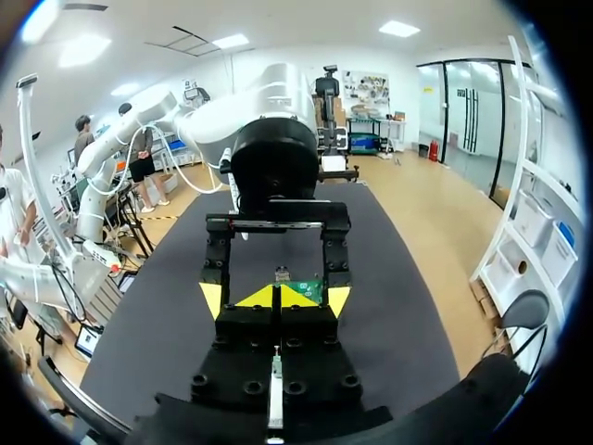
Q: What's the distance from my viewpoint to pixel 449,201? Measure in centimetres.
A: 181.3
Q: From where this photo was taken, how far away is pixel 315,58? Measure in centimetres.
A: 293.6
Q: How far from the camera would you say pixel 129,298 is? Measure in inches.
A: 12.9
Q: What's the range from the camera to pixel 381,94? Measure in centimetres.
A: 319.9
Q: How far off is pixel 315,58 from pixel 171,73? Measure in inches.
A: 126.0
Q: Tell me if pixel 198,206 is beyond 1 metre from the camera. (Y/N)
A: N
